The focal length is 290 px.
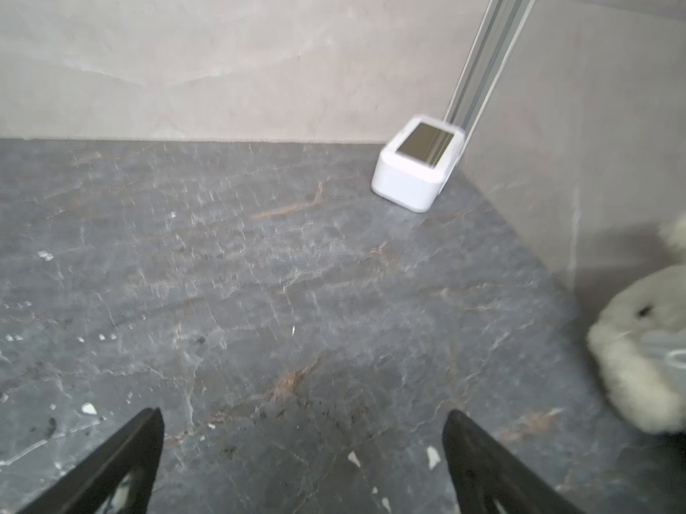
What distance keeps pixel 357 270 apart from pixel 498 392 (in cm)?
13.3

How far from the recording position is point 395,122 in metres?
0.469

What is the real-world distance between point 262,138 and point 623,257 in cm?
43.3

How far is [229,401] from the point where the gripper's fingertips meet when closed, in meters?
0.107

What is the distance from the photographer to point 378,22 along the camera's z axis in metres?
0.376

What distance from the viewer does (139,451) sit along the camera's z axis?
0.075 m

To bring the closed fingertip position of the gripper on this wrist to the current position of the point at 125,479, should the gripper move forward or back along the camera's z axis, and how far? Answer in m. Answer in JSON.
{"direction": "back", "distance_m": 0.025}

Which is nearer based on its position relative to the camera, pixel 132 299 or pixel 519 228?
pixel 132 299

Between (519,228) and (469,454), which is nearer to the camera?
(469,454)

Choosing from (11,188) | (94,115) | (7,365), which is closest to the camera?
(7,365)

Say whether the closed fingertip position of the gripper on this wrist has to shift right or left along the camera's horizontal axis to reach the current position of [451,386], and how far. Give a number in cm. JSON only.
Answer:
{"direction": "right", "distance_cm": 8.8}

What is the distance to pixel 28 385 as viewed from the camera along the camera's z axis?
15.5 centimetres

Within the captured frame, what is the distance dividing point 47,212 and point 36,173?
81 mm

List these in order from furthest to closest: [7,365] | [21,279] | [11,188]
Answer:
[11,188] → [21,279] → [7,365]

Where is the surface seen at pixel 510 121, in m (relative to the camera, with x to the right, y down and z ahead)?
(0.218, -0.169, 0.420)

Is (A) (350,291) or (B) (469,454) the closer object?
(B) (469,454)

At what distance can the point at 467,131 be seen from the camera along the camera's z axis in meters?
0.480

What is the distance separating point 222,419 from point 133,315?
104mm

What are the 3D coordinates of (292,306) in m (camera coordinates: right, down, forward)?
(-0.043, 0.038, 0.231)

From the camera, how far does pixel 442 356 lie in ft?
0.746

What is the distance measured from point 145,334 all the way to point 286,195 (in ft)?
0.649

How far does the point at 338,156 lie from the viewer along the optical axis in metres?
0.408

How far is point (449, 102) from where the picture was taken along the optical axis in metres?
0.466

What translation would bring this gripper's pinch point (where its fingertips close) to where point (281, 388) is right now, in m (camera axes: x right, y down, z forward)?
(-0.027, 0.031, 0.094)

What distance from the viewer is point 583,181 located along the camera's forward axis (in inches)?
13.47

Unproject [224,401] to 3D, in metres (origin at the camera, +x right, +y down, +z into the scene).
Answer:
(-0.076, 0.087, 0.175)

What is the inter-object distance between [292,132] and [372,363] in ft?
1.144
